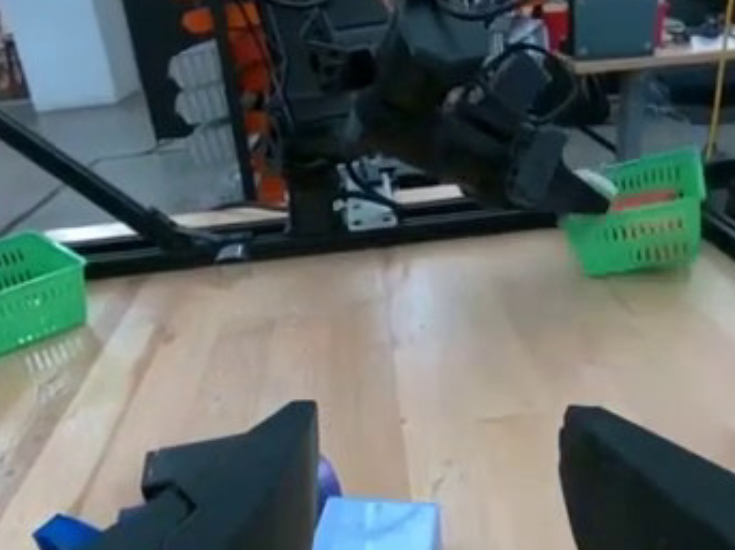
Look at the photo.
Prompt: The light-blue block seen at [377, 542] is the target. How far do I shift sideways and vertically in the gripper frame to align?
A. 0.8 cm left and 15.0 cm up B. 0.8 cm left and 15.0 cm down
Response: B

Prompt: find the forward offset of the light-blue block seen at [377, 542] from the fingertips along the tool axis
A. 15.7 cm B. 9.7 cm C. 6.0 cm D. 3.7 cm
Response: A

